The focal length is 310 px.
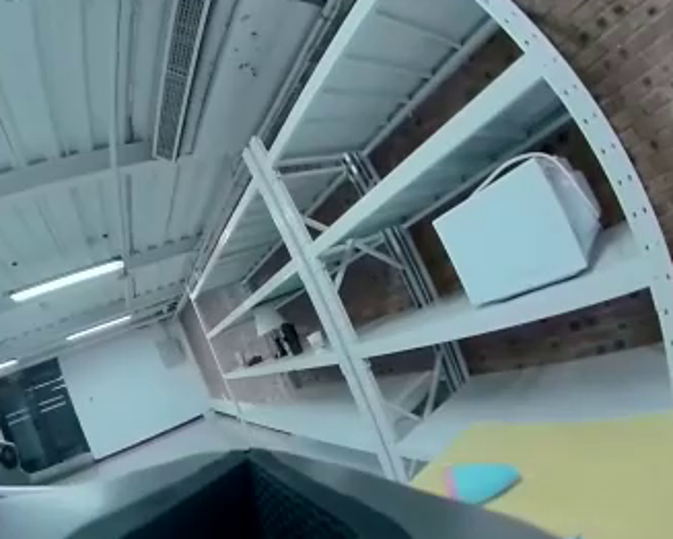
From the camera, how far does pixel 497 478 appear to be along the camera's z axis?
0.529m

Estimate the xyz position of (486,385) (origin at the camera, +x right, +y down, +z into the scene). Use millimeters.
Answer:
(700, 502, 1360)

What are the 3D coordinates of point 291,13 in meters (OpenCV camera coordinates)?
(-0.152, -1.331, 1.389)

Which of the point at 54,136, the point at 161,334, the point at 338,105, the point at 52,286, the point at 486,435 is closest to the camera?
the point at 486,435

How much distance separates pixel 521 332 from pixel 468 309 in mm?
652

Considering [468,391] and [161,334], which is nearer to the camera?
[468,391]

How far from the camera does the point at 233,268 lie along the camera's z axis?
2.635m

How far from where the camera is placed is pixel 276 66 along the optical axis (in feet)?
5.608

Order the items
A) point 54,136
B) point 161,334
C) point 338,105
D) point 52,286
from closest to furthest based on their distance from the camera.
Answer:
point 338,105 → point 54,136 → point 52,286 → point 161,334

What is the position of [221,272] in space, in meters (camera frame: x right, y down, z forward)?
(-1.001, 0.017, 2.597)

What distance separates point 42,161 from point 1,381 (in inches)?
231.52

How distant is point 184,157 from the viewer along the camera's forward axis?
206.6cm

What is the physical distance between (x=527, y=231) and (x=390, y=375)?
156.3 cm

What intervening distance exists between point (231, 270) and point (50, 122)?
1.861 m

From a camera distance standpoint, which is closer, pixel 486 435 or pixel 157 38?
pixel 486 435

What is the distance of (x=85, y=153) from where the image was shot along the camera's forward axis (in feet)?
5.620

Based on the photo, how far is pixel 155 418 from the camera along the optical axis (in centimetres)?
516.5

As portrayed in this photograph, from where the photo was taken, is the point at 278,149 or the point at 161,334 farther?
the point at 161,334

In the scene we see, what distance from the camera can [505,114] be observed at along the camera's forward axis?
784 mm

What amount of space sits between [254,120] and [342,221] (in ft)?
4.806

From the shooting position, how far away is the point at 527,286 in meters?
0.711

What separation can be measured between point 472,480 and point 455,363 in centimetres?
107.7

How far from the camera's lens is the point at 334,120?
1274mm
